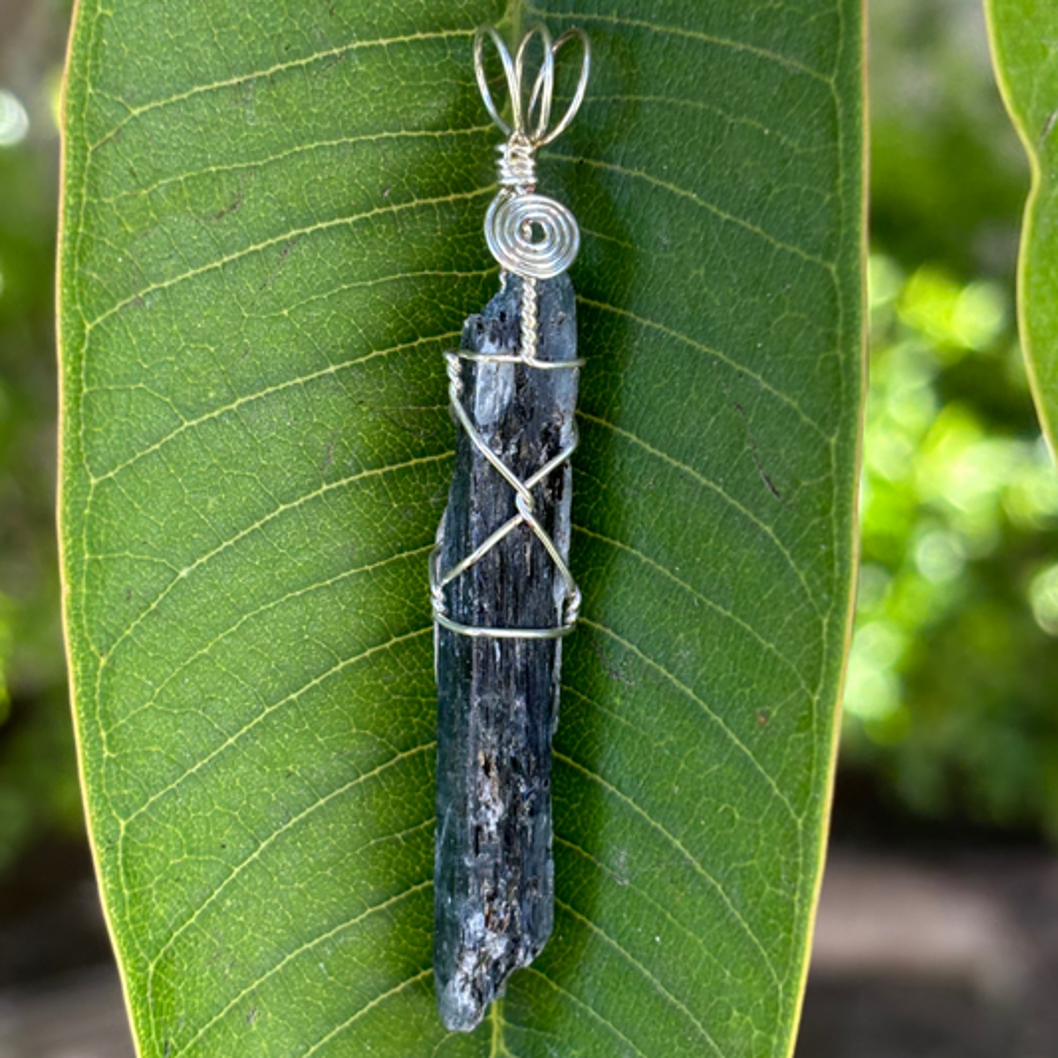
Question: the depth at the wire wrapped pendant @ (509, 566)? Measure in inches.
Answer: roughly 5.4 in

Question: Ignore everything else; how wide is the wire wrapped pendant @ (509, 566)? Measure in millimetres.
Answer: roughly 11 mm

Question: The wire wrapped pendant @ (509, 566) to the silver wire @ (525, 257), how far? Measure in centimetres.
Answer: roughly 2.3 cm

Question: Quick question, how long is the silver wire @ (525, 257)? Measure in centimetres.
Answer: roughly 4.4 cm

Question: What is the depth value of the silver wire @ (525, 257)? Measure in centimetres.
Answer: roughly 13.0 cm

